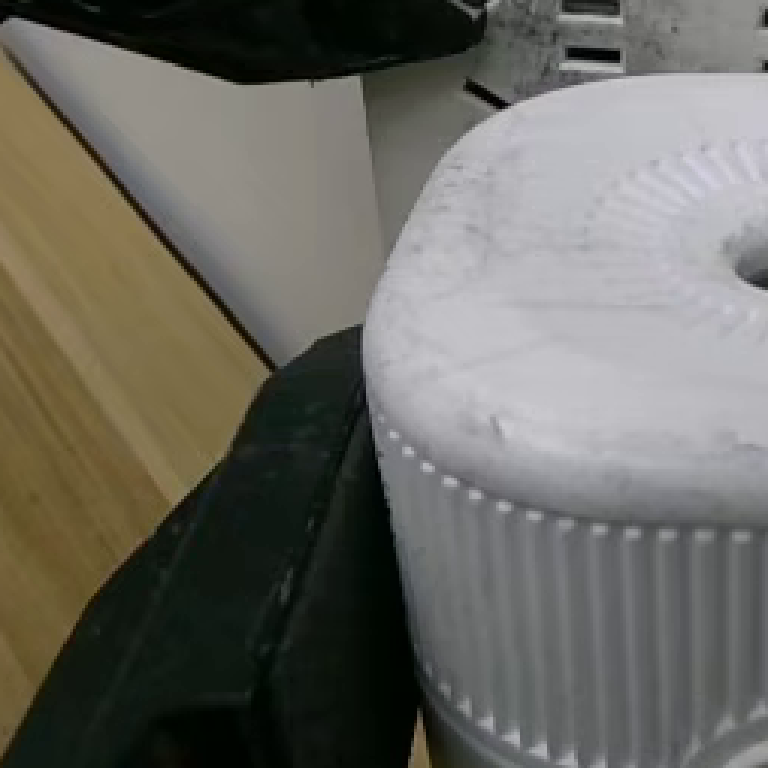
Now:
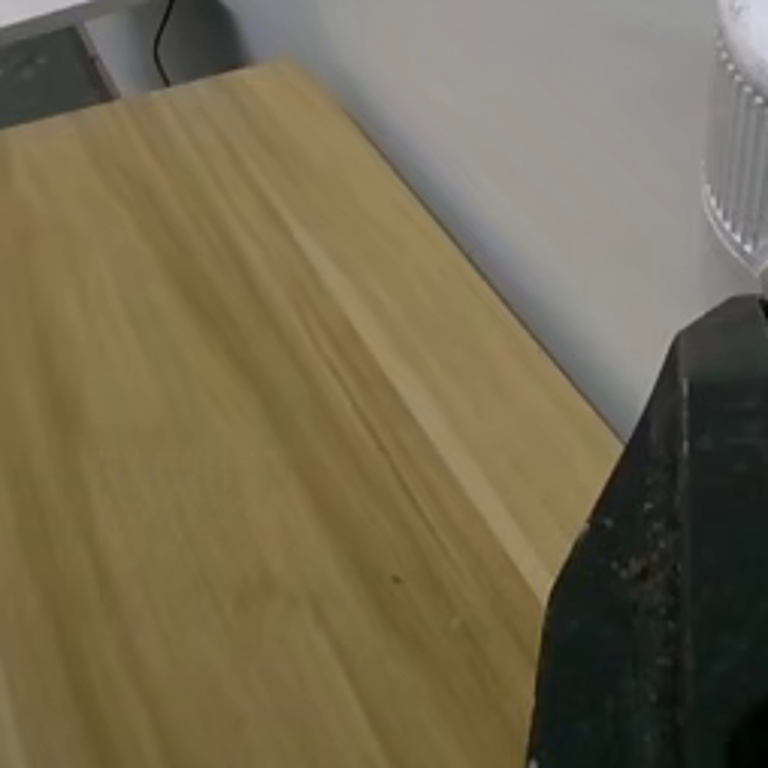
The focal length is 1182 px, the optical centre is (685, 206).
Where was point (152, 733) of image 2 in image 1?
out of view
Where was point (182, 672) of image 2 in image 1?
out of view
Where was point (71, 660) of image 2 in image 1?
out of view
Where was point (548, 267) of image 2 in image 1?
[191, 201]
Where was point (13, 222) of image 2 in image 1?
out of view
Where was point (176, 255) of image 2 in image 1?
out of view
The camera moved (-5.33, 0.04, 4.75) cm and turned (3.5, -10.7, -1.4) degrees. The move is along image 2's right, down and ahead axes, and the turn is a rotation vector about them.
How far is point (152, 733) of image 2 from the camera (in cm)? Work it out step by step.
Same point in image 1: out of view, so can't triangulate
Depth by eye ≈ 31.2 cm
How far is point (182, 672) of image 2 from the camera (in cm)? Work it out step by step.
Same point in image 1: out of view, so can't triangulate
Depth by eye ≈ 32.7 cm
